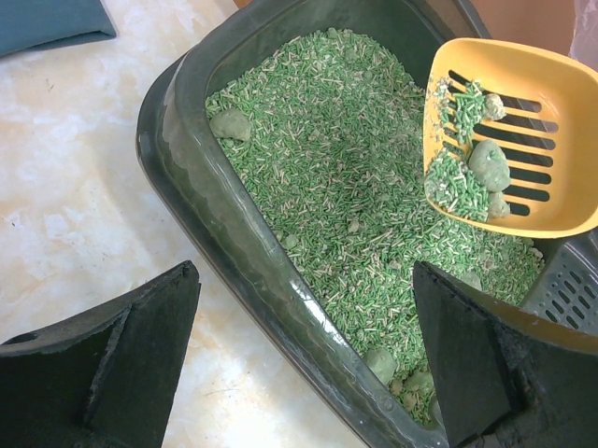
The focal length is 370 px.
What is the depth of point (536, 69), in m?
0.206
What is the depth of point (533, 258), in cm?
33.6
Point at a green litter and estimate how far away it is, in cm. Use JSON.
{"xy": [329, 165], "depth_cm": 29.7}
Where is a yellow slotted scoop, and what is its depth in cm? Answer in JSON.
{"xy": [547, 134], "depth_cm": 21.8}
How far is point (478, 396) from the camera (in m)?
0.091
